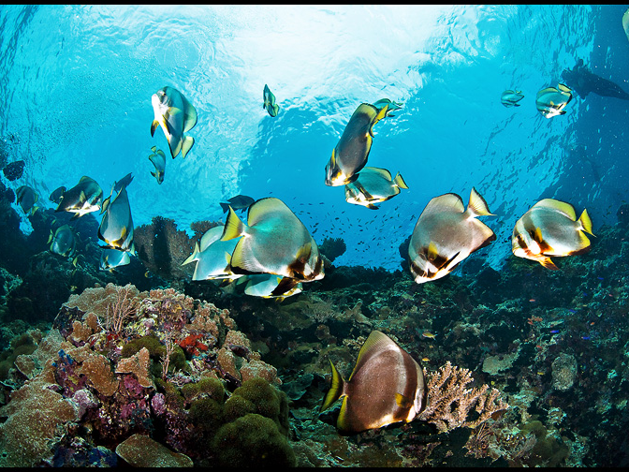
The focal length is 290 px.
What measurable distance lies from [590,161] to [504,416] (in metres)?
32.3

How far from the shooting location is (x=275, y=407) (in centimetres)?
288

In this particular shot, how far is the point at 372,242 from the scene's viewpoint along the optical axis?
40693mm

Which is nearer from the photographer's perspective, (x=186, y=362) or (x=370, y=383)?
(x=370, y=383)

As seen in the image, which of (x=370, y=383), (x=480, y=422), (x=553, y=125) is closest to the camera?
(x=370, y=383)

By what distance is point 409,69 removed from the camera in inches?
782

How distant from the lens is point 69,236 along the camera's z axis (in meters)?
7.77

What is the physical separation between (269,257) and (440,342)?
7069 mm

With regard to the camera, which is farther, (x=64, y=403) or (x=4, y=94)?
(x=4, y=94)

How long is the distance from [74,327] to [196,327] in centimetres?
128

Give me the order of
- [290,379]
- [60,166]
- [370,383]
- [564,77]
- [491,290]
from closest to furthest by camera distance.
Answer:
[370,383] < [290,379] < [491,290] < [564,77] < [60,166]

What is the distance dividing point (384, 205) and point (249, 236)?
31.5 m

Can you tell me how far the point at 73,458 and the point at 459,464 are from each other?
4110mm

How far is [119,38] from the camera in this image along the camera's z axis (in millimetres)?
19812

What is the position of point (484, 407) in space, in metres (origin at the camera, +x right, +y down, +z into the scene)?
(2.57, 2.59, 4.35)

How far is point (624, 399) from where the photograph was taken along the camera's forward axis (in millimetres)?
6340

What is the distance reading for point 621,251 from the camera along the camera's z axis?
12014 millimetres

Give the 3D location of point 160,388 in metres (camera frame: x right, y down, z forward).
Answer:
(-1.49, 1.48, 2.90)

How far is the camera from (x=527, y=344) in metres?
7.10

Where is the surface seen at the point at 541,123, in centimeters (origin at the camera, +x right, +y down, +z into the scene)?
(1915, -950, 2413)

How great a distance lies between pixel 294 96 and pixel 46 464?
905 inches

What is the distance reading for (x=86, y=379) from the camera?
2842 mm

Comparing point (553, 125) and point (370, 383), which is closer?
point (370, 383)
